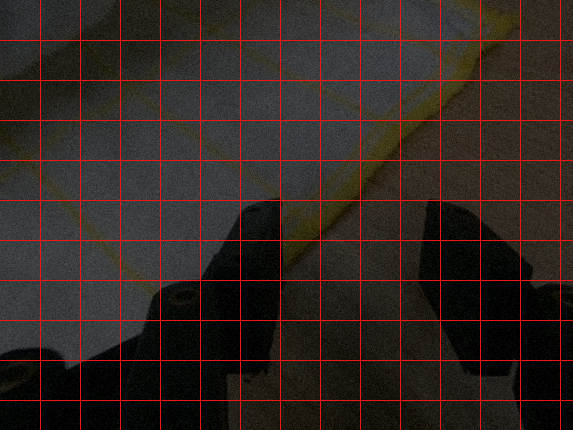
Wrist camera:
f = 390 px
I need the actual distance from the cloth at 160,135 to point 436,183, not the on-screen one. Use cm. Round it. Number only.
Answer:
10
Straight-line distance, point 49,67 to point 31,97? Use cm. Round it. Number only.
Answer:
2
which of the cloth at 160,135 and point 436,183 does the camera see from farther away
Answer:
cloth at 160,135
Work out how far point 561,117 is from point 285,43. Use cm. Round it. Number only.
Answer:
11
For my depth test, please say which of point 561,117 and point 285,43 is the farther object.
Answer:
point 285,43
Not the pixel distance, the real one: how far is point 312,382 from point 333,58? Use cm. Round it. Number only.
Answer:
13
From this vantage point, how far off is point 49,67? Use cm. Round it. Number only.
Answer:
17
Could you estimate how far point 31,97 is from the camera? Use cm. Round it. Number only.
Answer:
16
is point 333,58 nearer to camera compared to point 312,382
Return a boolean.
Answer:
false
